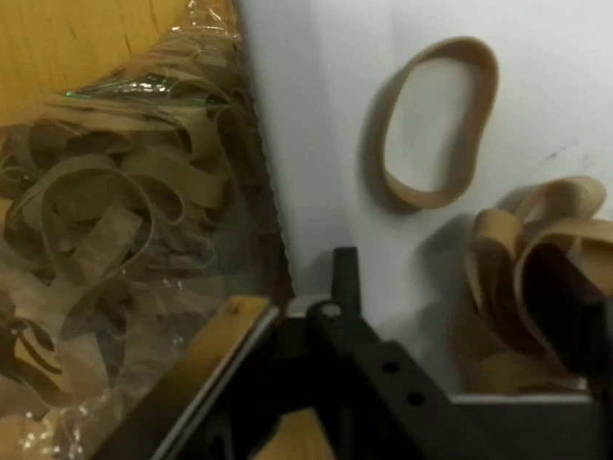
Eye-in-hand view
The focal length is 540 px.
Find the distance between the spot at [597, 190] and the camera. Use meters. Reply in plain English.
It's 0.151 metres away.

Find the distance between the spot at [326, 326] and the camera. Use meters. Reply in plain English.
It's 0.110 metres away.

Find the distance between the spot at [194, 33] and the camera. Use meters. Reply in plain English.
It's 0.312 metres away.

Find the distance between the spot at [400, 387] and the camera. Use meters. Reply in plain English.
It's 0.085 metres away.

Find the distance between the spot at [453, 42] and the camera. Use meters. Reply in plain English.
It's 0.148 metres away.

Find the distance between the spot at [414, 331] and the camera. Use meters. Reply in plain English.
It's 0.179 metres away.

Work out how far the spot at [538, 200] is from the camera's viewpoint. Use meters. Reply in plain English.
Maybe 0.157 metres.

